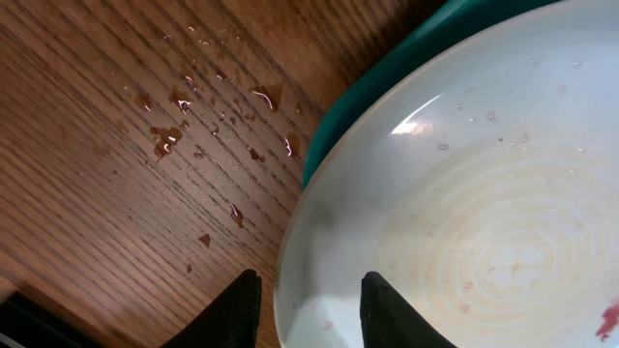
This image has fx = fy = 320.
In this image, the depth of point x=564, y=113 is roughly 9.5 cm.
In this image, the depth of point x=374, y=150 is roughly 9.8 cm.
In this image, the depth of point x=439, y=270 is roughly 11.9 cm.
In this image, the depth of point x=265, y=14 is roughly 10.2 cm.
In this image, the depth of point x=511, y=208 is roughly 11.0 cm.
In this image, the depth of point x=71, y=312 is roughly 16.8 cm.
